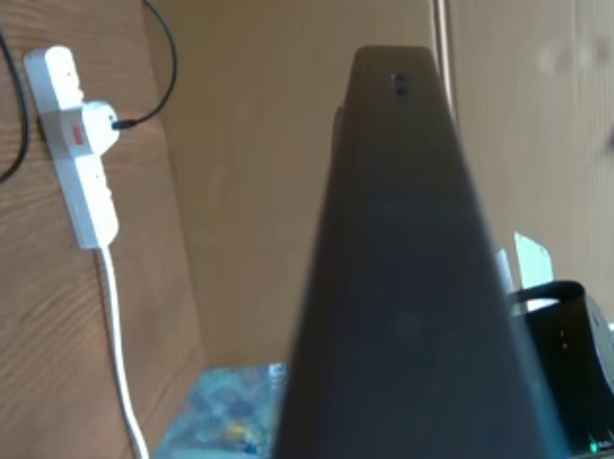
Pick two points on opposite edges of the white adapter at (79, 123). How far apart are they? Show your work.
Actual size ≈ 20.5 cm
Opposite edges: (56, 48), (114, 236)
Size in pixels = √((114 - 56)² + (236 - 48)²) = 197 px
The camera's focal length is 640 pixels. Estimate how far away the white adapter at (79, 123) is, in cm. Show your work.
Depth = focal length × actual size / size in pixels = 640 × 20.5 / 197 = 66.6 cm
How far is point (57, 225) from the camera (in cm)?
63.9
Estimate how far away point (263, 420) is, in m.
1.137
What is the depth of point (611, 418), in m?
0.220
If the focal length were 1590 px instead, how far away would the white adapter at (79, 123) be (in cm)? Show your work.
Depth = focal length × actual size / size in pixels = 1590 × 20.5 / 197 = 165.5 cm
